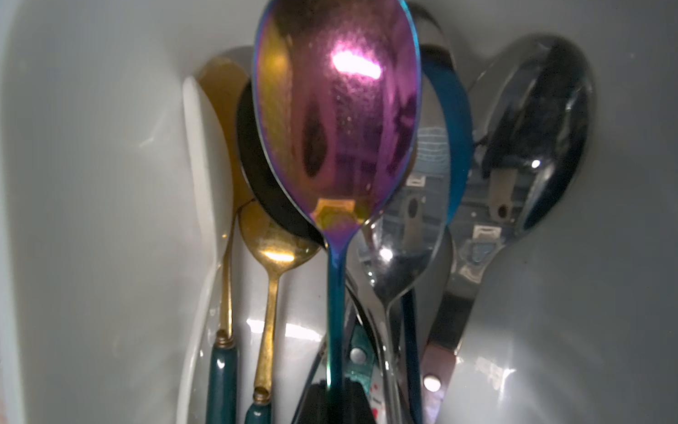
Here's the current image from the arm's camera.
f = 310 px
1. Estimate the distance between the camera and the spot at (300, 65). Measure in cm. Round it. Don't use digits.
eight centimetres
2. What's the distance from my viewpoint to the spot at (418, 252)? Measure in cm. Round it. Don't use digits.
nine centimetres
3. distance camera the spot at (81, 77)
Measure in cm. Round it. Don't use digits.
seven centimetres
4. What distance is the spot at (191, 400) from the camera at? Measure in cm. Round it. Don't use digits.
thirteen centimetres
5. Which is closest to the camera between the spot at (156, 421) and the spot at (371, 255)?
the spot at (371, 255)
